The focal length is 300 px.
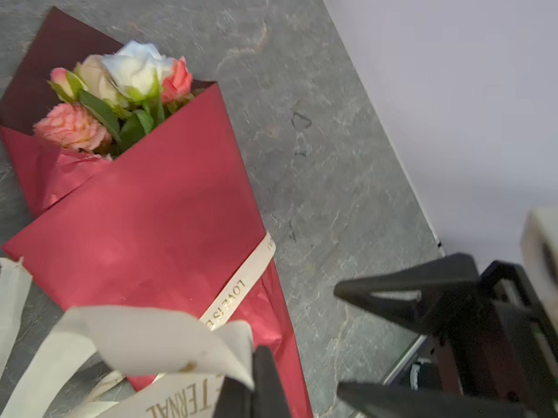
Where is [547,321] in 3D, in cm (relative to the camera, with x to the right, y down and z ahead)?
(13.5, 5.3, 17.5)

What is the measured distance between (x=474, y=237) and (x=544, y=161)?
186 millimetres

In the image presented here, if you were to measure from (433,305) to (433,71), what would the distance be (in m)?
0.596

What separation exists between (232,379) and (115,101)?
13.20 inches

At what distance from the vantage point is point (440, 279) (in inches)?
7.50

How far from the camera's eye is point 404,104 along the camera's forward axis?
71.1cm

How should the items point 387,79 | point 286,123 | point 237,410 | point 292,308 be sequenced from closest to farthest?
point 237,410 < point 292,308 < point 286,123 < point 387,79

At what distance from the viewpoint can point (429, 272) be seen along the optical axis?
0.195 m

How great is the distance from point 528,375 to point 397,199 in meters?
0.528

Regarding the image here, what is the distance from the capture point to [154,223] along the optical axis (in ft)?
1.049

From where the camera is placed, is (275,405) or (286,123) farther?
(286,123)

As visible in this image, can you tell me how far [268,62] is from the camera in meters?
0.549

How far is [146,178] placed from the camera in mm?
315

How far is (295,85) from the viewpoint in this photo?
574 mm

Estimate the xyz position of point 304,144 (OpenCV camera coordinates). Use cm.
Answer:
(4.3, -10.8, 54.5)

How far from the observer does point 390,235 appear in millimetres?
614

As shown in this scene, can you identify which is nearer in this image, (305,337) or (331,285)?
(305,337)
